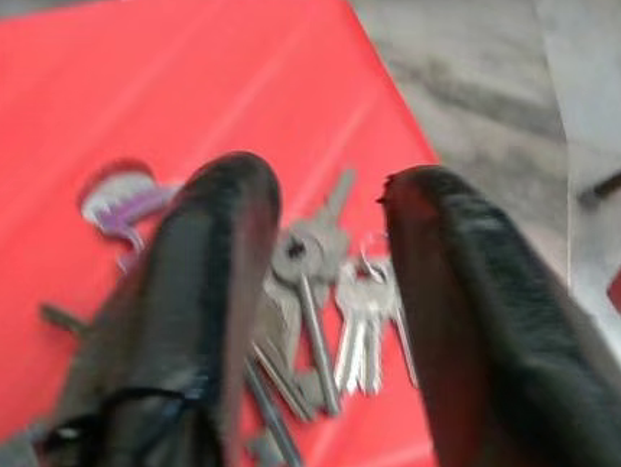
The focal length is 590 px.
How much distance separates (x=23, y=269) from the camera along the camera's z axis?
192 mm

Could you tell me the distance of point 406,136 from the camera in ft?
0.753

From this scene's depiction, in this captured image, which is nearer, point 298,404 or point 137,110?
point 298,404

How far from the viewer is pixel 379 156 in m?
0.222

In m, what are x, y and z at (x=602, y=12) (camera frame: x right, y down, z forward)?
(0.479, -0.362, 0.943)

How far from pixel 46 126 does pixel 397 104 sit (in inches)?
5.61

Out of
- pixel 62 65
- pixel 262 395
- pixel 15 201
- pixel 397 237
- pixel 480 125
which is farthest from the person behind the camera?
pixel 480 125

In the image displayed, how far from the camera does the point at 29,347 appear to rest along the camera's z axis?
178 mm

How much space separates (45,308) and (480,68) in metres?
0.821

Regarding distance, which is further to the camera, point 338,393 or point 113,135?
point 113,135

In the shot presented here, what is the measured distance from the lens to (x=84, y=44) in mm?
253

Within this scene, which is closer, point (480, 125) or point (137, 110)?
point (137, 110)

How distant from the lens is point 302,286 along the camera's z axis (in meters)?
0.178

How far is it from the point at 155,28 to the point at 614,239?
25.81 inches

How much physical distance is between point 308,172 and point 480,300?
160mm

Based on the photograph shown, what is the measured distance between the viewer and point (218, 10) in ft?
0.867

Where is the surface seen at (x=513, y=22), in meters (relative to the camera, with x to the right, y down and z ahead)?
(0.327, -0.340, 0.929)

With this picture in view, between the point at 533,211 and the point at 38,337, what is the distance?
682 millimetres

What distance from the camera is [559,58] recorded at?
889mm

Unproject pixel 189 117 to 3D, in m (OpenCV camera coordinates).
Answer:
(-0.048, -0.046, 0.230)

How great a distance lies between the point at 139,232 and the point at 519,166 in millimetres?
682

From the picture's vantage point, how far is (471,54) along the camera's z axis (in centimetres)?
89.4

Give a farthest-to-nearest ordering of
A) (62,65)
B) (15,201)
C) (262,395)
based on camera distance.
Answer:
(62,65)
(15,201)
(262,395)
